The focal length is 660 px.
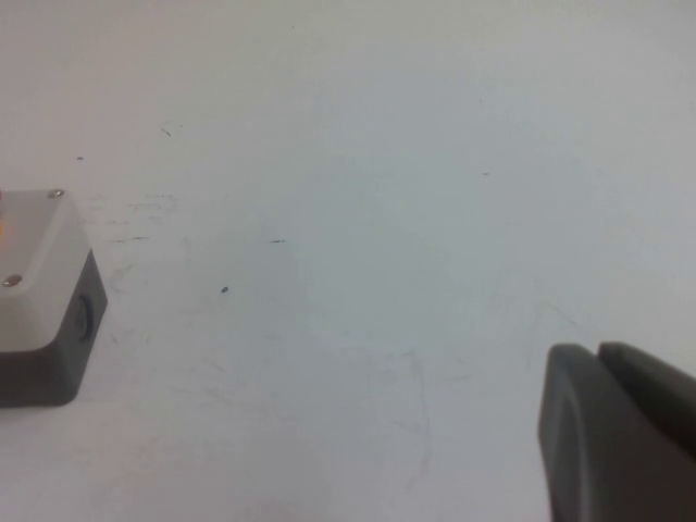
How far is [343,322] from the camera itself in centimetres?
31.9

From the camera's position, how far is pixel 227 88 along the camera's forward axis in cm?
52.8

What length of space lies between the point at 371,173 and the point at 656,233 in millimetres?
170

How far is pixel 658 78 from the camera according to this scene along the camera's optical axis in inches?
20.38

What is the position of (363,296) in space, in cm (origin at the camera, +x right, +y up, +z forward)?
(1.2, -1.4, 33.3)

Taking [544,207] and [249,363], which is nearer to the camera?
[249,363]

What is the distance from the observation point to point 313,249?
1.197ft

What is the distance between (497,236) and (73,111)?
0.335 meters

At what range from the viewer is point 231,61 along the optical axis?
56.9cm

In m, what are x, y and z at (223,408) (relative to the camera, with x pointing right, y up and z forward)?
(-0.049, -0.060, 0.281)

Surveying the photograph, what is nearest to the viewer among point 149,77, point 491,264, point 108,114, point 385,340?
point 385,340

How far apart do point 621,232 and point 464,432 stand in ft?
0.555

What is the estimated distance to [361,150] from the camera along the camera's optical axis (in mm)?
447

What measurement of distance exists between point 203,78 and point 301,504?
398 mm

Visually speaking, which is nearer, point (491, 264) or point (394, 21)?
point (491, 264)

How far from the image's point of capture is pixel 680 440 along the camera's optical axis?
0.217ft

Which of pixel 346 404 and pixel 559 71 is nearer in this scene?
pixel 346 404

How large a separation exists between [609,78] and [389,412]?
374 mm

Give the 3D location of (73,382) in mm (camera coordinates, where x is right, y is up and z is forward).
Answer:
(-114, -49, 285)

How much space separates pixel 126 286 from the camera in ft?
1.131

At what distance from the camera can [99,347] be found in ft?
1.023

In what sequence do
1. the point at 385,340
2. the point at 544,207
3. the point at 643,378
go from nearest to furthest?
the point at 643,378, the point at 385,340, the point at 544,207

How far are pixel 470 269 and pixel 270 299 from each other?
0.107 m
